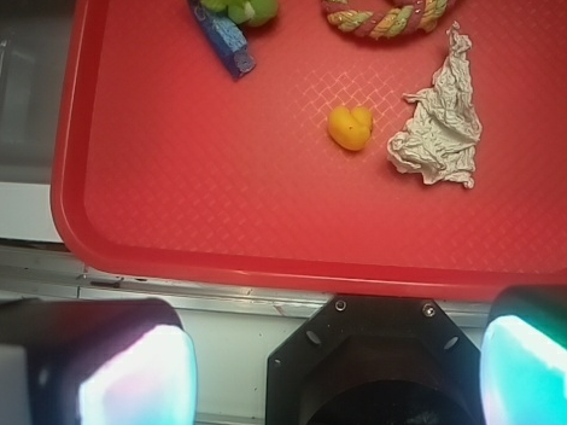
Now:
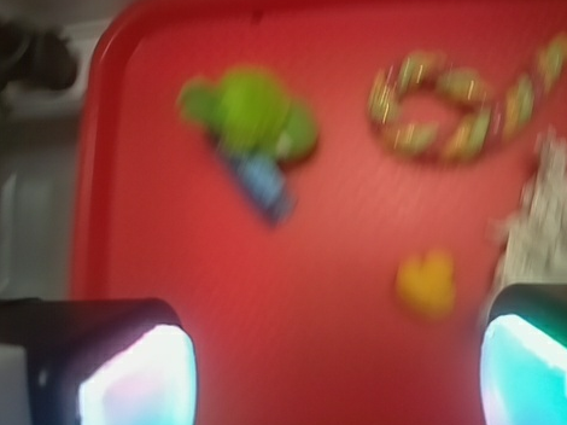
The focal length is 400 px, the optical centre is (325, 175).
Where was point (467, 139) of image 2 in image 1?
[394, 25]
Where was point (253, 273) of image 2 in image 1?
[217, 115]
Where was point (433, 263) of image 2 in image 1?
[358, 115]
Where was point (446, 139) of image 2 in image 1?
[378, 24]
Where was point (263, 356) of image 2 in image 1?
[219, 178]
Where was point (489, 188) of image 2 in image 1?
[406, 65]
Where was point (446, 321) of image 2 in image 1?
[364, 161]
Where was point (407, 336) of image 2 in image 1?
[332, 169]
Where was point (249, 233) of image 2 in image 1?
[215, 84]
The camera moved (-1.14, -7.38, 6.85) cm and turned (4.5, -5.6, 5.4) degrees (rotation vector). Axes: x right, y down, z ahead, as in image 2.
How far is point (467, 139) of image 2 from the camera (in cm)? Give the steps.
Match in image 1: (394, 25)
Lens distortion: small
Corrected for the turn = (394, 25) rotated by (-4.5, 5.6, -5.4) degrees = (420, 50)
Shift in y = 50 - 139 = -89 px
Pixels from centre = 50 - 175 = -125 px
Depth = (focal length × move down - pixels from centre × move ahead) / shift = (400 × (-7.38) - (-125) × 6.85) / (-89) = (-2952 - (-856.25)) / (-89) = -2095.75 / (-89) = 23.5 cm
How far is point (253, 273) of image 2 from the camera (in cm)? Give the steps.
Match in image 1: (217, 115)
Lens distortion: small
Corrected for the turn = (217, 115) rotated by (-4.5, 5.6, -5.4) degrees = (255, 156)
Shift in y = 156 - 273 = -117 px
Pixels from centre = 156 - 175 = -19 px
Depth = (focal length × move down - pixels from centre × move ahead) / shift = (400 × (-7.38) - (-19) × 6.85) / (-117) = (-2952 - (-130.15)) / (-117) = -2821.85 / (-117) = 24.1 cm
